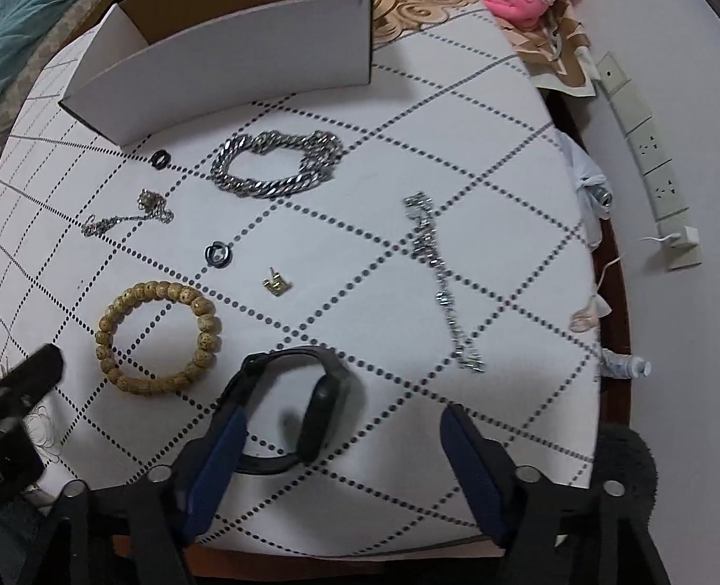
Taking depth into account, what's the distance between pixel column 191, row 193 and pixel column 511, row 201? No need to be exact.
Around 179 millimetres, point to point.
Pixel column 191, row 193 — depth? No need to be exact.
Its depth is about 162 millimetres.
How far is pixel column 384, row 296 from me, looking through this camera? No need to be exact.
It's about 154 millimetres away.
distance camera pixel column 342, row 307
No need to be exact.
153 millimetres, roughly.
